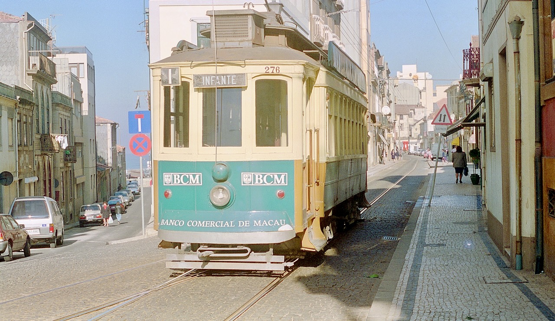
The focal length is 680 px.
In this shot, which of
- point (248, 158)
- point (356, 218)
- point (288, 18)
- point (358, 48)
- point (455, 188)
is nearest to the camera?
point (248, 158)

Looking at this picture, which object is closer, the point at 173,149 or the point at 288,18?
the point at 173,149

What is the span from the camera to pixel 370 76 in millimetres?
76438

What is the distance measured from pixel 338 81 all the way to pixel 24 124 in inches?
1158

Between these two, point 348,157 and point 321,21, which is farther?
point 321,21

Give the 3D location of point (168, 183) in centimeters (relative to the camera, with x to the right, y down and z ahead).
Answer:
(-152, 32, 944)

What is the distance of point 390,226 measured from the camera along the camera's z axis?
1708cm

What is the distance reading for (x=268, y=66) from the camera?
9.24 metres

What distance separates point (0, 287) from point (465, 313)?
6.53m

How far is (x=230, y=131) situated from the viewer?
927 cm

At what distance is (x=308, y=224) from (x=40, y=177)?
3363 cm

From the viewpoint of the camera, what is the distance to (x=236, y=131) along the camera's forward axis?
926 cm

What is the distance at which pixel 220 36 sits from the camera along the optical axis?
10.1 meters

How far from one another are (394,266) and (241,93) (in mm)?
3722

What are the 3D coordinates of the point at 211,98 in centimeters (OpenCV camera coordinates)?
(-90, -86, 928)

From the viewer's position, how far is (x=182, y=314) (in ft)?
24.8

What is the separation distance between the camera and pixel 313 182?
33.3 ft

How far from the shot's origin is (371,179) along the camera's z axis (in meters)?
40.4

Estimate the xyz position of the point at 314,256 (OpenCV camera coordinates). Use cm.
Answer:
(65, 169, 1191)

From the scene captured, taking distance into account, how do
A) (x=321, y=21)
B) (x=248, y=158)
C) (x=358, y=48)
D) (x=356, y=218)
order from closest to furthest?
(x=248, y=158) < (x=356, y=218) < (x=321, y=21) < (x=358, y=48)

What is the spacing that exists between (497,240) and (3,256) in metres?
11.5

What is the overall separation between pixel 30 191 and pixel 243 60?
31.6 m

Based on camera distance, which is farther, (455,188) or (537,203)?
(455,188)
